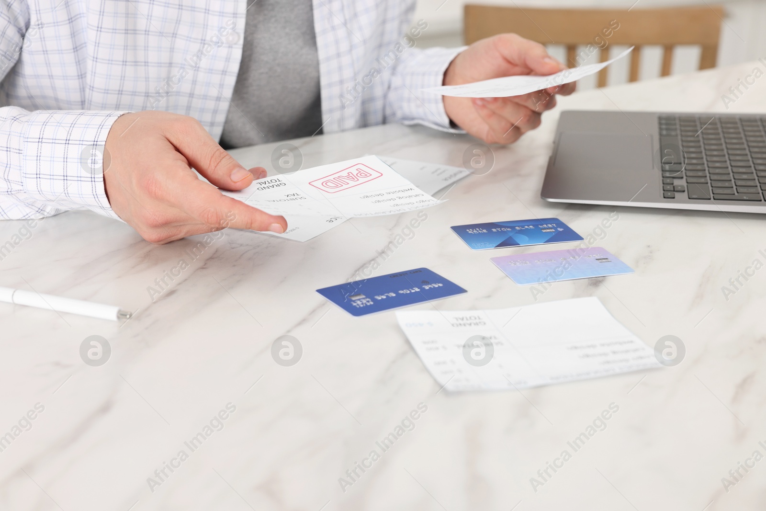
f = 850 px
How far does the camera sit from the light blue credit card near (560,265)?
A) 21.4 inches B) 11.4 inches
A)
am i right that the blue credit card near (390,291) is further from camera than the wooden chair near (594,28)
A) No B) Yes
A)
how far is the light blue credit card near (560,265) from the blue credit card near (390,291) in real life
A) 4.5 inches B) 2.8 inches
A)
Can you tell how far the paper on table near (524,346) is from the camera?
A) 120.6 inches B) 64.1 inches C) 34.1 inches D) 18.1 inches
D)
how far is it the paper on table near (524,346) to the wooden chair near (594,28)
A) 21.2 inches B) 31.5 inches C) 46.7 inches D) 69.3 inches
B)
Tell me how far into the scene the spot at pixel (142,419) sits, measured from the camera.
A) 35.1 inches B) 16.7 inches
B)
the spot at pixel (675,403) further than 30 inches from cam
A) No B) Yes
A)
